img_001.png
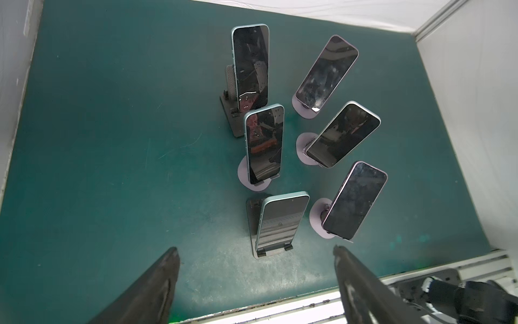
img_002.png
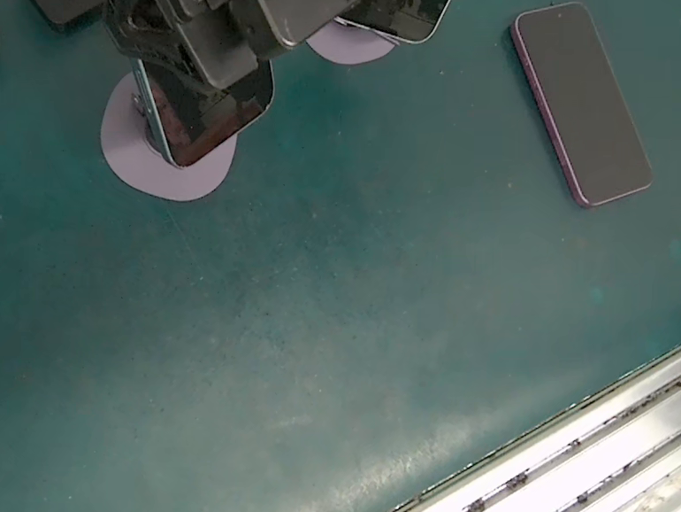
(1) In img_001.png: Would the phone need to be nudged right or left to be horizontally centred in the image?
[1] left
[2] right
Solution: 1
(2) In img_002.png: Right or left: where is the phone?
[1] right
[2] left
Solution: 1
